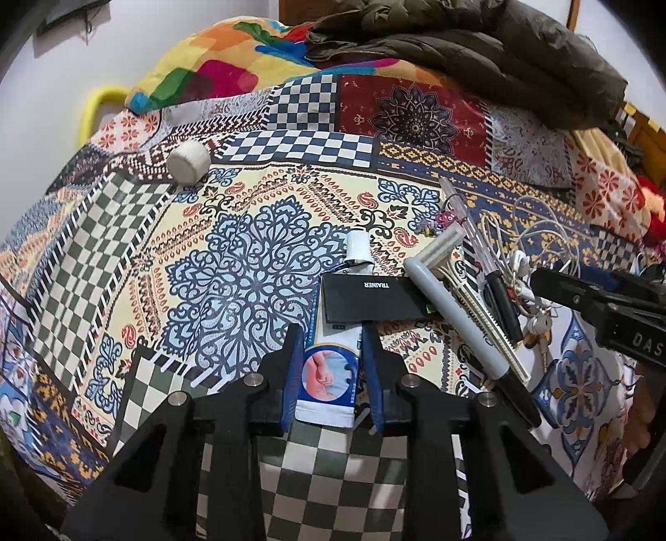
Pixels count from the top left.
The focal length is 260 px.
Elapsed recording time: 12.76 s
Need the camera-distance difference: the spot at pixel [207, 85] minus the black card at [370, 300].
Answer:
The spot at pixel [207, 85] is farther by 7.6 inches.
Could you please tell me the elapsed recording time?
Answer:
12.76 s
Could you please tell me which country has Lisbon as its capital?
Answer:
Portugal
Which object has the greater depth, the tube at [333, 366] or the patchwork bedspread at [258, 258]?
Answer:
The patchwork bedspread sits farther back.
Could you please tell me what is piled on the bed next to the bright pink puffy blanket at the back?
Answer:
The puffy blanket is dark olive-brown, not pink; a multicoloured cloth lies beside it.
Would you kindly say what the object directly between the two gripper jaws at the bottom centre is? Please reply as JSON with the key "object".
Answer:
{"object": "white and blue tube with a picture on it"}
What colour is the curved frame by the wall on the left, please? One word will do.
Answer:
Yellow
